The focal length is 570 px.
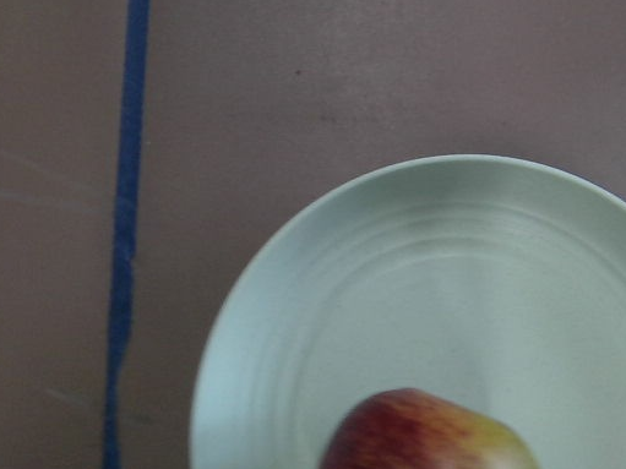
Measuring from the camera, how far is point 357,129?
269 mm

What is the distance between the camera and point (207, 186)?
26.5 cm

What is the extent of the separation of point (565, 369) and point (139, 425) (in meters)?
0.19

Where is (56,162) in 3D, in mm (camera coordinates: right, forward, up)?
(-117, 266, 33)

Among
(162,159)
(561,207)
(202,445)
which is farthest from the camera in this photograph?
(162,159)

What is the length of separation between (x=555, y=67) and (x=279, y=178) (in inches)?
5.69

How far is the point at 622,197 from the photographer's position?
0.26 metres

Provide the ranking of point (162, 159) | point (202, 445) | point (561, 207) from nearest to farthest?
point (202, 445)
point (561, 207)
point (162, 159)

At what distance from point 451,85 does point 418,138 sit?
32 mm

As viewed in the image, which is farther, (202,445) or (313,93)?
(313,93)

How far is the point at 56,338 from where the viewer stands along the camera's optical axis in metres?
0.26

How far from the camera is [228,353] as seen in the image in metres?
0.23

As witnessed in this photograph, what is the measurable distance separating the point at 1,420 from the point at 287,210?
155mm

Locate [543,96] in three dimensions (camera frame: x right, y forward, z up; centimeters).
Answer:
(11.1, 27.1, 6.7)

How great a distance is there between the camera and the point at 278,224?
0.26 metres

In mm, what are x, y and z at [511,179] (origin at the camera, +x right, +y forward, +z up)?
(85, 239, 24)

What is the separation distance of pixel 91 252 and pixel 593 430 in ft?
0.78

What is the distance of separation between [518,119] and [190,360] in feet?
0.62

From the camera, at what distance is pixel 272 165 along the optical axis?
266 mm

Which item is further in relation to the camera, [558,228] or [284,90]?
[284,90]

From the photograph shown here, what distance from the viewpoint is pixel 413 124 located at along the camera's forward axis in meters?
0.27

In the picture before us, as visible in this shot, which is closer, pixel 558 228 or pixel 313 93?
pixel 558 228

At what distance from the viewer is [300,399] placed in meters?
0.24
